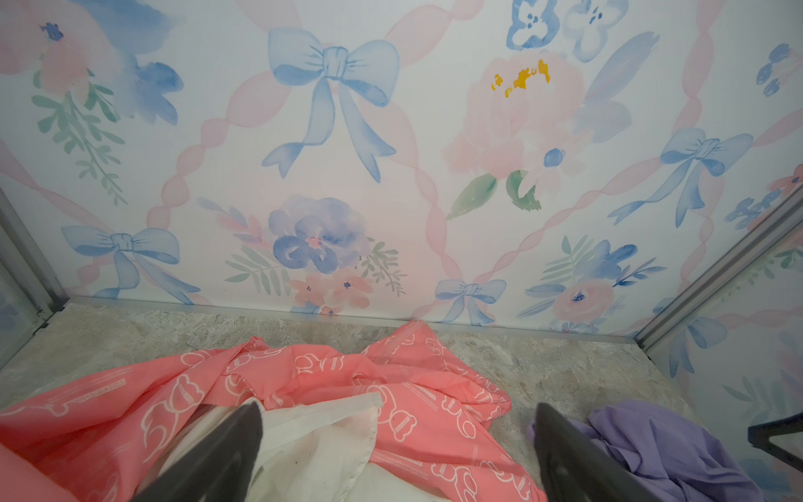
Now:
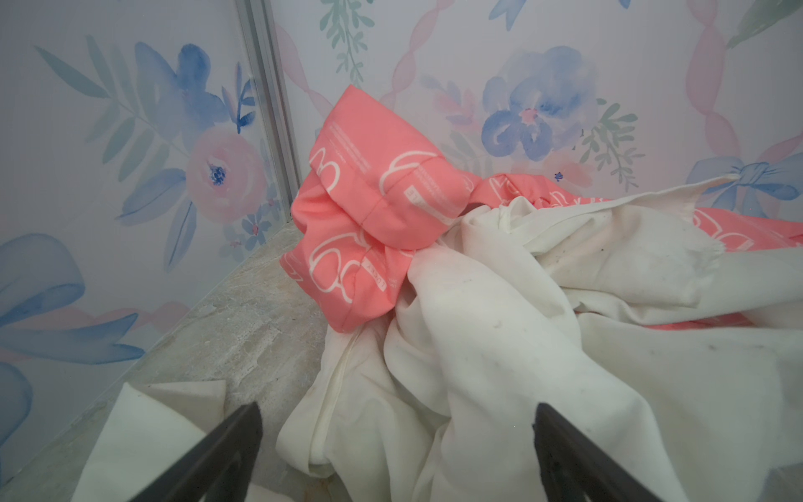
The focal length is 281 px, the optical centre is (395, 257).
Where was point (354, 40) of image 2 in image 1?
[98, 151]
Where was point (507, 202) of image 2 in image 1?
[241, 402]
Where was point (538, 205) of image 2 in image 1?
[268, 404]
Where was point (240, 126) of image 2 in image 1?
out of view
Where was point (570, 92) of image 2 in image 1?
[346, 230]
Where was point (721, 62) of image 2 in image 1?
[444, 226]
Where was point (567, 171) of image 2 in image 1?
[353, 282]
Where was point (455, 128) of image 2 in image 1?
[245, 244]
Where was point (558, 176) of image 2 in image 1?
[347, 285]
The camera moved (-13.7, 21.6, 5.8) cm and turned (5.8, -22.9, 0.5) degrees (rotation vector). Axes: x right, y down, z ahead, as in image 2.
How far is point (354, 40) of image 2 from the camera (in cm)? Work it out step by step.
In image 1: (98, 151)
Lens distortion: small, but non-square pixels can throw off triangulation
Depth by eye ≈ 40.3 cm
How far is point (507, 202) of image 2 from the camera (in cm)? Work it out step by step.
In image 1: (241, 402)
Lens distortion: small, but non-square pixels can throw off triangulation
Depth by eye ≈ 25.6 cm
